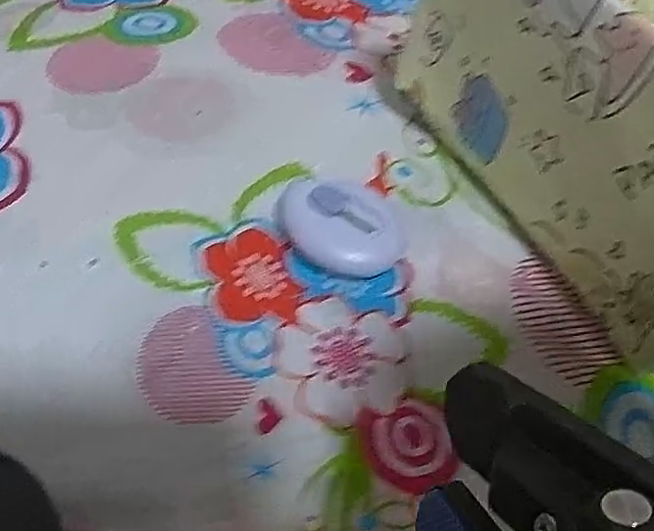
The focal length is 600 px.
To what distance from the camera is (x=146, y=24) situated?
0.289m

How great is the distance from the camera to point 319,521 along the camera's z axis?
0.145m

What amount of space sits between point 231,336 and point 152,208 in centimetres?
6.0

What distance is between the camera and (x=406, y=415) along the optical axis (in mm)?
169

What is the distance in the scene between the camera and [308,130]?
0.802 ft

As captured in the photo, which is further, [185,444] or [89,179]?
[89,179]

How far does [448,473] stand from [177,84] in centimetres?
19.4

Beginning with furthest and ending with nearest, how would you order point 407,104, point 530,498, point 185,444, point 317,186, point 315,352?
point 407,104, point 317,186, point 315,352, point 185,444, point 530,498

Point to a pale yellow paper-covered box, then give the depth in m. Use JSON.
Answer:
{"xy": [606, 92], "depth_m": 0.163}

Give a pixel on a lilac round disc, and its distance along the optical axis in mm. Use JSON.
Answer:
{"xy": [335, 230], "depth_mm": 196}

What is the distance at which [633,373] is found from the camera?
192 millimetres

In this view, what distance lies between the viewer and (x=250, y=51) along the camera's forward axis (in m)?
0.279

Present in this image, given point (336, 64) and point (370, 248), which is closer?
point (370, 248)

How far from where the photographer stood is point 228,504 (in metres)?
0.144

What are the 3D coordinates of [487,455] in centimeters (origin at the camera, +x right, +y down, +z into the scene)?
(2.9, 3.2, 9.9)

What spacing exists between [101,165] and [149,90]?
0.173 feet

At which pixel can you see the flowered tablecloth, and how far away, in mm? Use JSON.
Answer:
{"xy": [68, 171], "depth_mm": 211}

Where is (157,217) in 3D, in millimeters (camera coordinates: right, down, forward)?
(-58, -17, 202)

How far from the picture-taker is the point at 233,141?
9.19 inches

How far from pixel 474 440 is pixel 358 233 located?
0.105 metres
